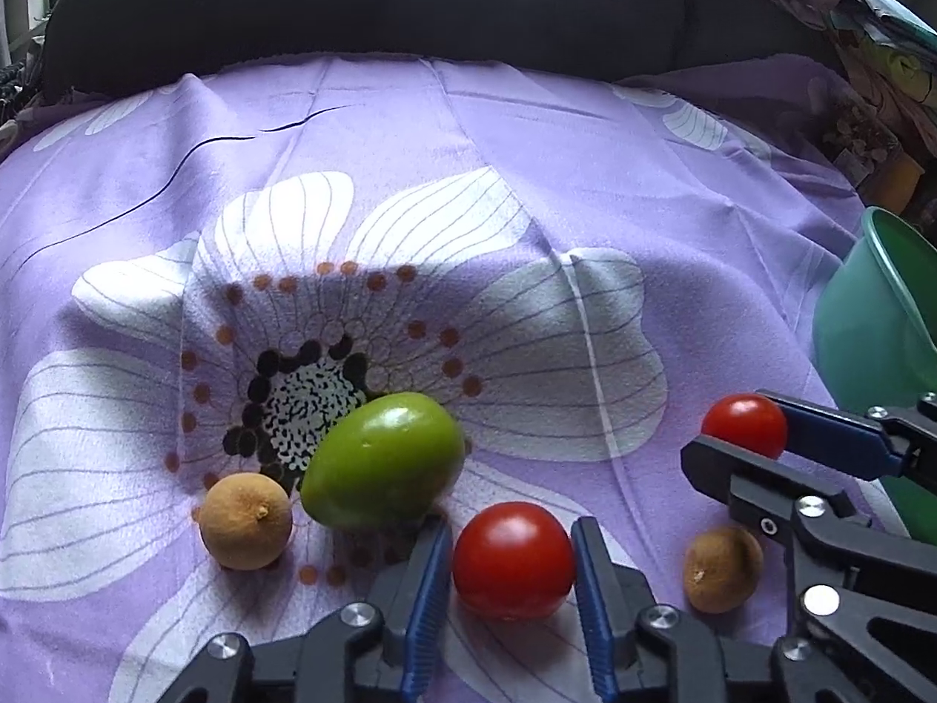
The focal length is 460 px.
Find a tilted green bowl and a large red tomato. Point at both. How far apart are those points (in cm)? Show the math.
Tilted green bowl: pixel (888, 348), depth ≈ 13.1 cm
Large red tomato: pixel (515, 558), depth ≈ 10.2 cm
Difference across the image ≈ 15.4 cm
Depth difference = 13.1 - 10.2 = 2.9 cm
Distance = √(difference across the image² + depth difference²) = √(15.4² + 2.9²) = 15.7 cm
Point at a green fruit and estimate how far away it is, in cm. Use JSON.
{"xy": [384, 469], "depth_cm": 10.6}
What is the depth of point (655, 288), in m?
0.16
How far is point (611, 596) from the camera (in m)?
0.09
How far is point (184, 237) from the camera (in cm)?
13.6
